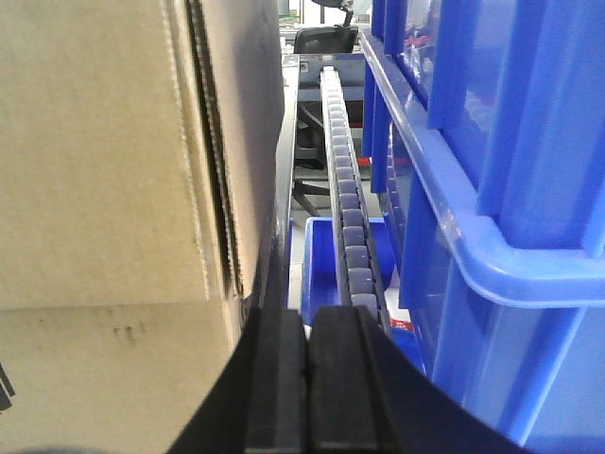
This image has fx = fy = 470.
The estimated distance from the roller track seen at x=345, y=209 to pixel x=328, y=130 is 261 mm.
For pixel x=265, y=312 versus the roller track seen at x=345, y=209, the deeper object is the roller track seen at x=345, y=209.
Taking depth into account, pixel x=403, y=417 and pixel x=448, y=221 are 153 mm apart.
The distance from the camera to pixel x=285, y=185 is 484 mm.
